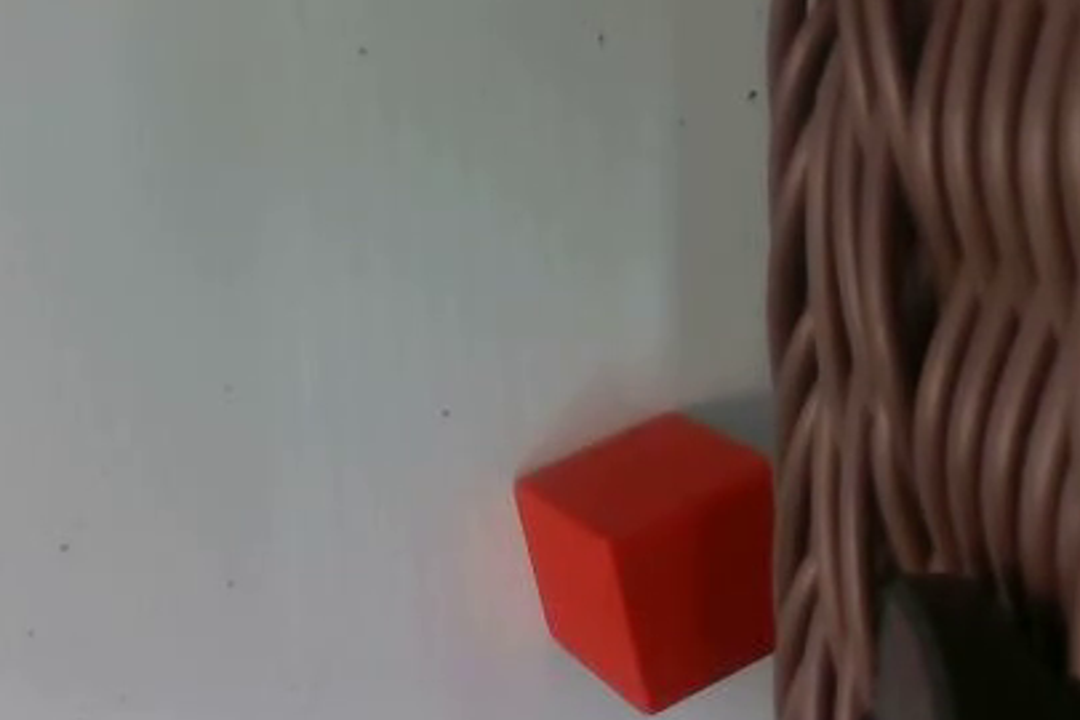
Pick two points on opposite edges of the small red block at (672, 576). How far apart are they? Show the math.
Real size: about 4.1 cm
Edges: (634, 425), (701, 691)
Size in the image = sqrt((701 - 634)^2 + (691 - 425)^2) = 274 px
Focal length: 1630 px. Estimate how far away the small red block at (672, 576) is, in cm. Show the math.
Depth = focal length * real size / size in the image = 1630 * 4.1 / 274 = 24.4 cm
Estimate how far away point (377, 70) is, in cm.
23.1
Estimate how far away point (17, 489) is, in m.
0.22
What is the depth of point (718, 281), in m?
0.26
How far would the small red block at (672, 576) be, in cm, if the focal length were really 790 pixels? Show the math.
Depth = focal length * real size / size in the image = 790 * 4.1 / 274 = 11.8 cm
